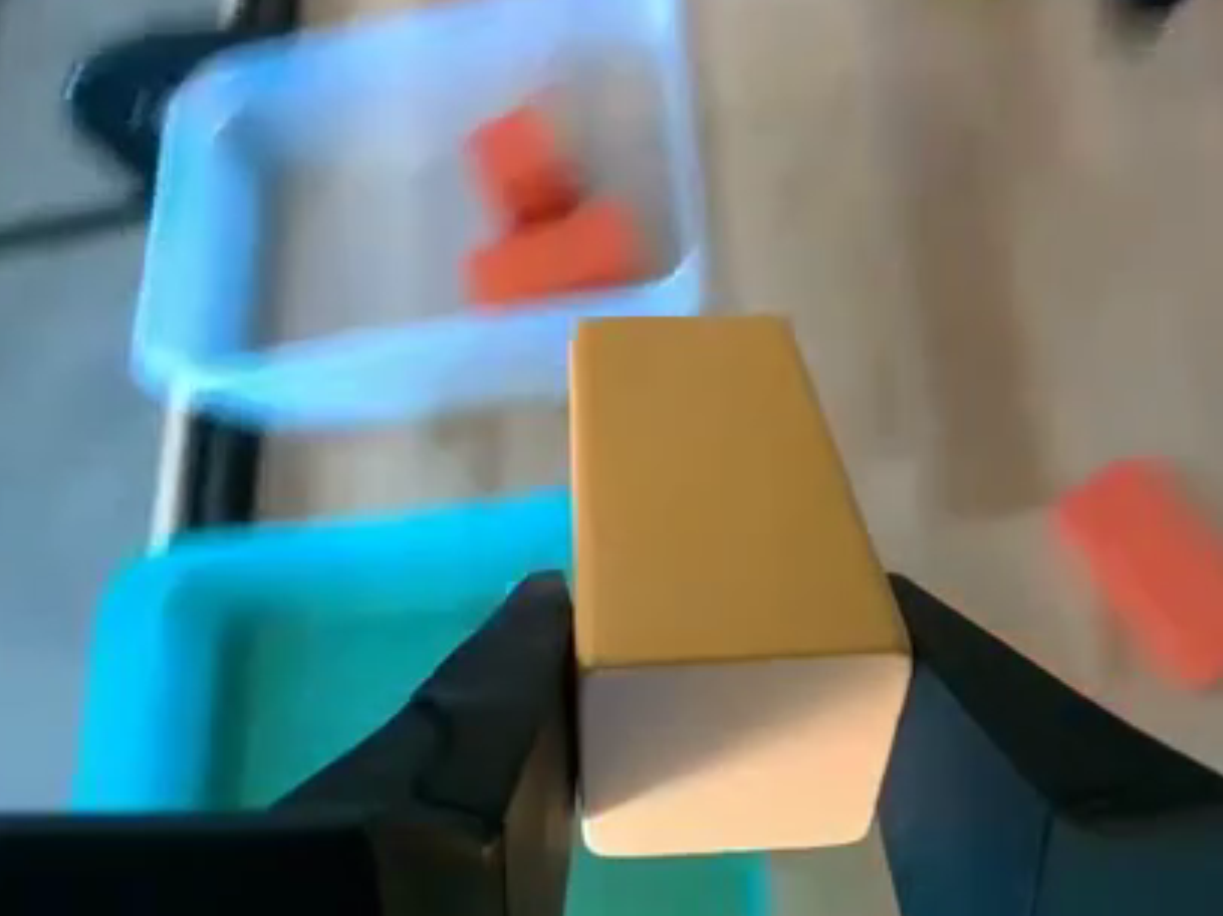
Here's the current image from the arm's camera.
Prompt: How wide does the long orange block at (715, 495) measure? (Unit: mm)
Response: About 29 millimeters across.

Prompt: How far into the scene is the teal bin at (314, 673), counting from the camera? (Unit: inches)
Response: The teal bin at (314, 673) sits about 12.9 inches away.

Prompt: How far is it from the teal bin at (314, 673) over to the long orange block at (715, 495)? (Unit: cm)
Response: approx 26.3 centimeters

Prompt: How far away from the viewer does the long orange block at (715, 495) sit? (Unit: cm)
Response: Looks like 10.2 centimeters.

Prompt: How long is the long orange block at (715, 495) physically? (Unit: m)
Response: Looks like 0.066 meters.

